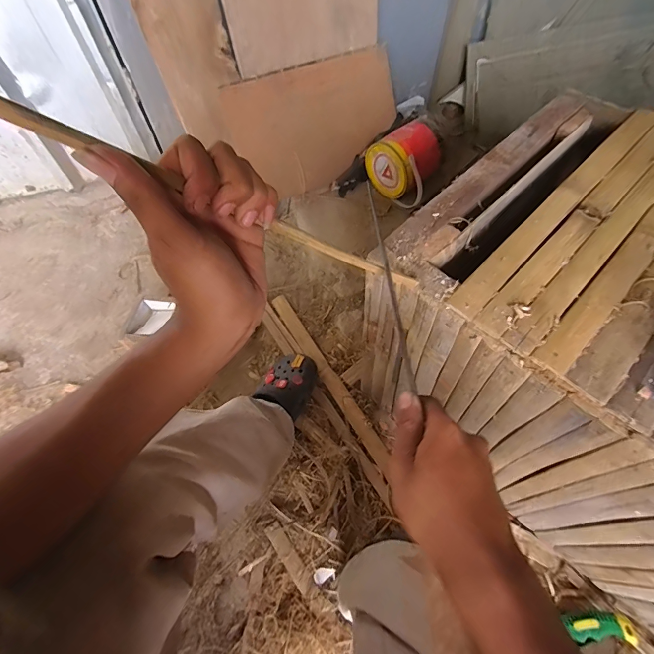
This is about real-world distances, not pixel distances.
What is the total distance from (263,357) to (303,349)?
96mm

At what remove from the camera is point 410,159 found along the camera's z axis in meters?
0.958

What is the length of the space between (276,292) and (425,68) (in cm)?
84.5

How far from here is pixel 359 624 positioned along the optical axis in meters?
0.493

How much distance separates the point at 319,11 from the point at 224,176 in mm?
954

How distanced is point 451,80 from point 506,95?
168mm

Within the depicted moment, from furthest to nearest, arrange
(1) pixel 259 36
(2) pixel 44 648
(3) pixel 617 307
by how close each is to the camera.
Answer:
(1) pixel 259 36
(3) pixel 617 307
(2) pixel 44 648

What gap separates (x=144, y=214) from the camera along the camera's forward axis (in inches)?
7.71

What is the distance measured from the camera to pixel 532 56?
3.559ft

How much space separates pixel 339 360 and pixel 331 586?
0.418 meters

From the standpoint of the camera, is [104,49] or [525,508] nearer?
[525,508]

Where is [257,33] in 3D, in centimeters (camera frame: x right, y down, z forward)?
(-16.3, -68.4, 88.6)

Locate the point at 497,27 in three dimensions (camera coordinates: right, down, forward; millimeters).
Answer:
(475, -834, 1055)

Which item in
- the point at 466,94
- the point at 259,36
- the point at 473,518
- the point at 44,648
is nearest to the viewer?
the point at 473,518

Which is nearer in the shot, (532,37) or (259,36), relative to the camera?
(259,36)

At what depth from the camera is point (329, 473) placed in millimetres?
738

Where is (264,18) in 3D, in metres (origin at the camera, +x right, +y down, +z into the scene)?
(-0.143, -0.710, 0.874)

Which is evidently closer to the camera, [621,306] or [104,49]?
[621,306]

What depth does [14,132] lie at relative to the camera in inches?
40.37

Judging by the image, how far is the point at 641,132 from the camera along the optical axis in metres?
0.527

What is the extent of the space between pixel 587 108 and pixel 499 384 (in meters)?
0.469

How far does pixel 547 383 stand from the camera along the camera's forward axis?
367 mm

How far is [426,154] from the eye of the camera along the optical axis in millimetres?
1005
